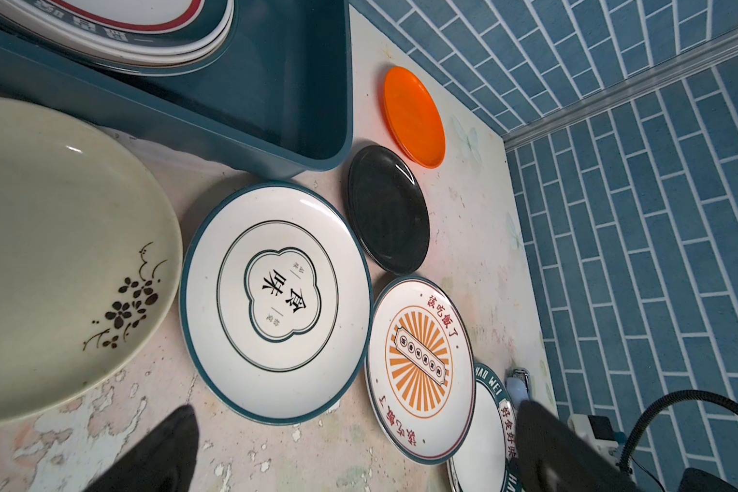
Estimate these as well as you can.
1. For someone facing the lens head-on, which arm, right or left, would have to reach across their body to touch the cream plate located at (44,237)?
Left.
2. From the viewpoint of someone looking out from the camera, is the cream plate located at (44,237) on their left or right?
Left.
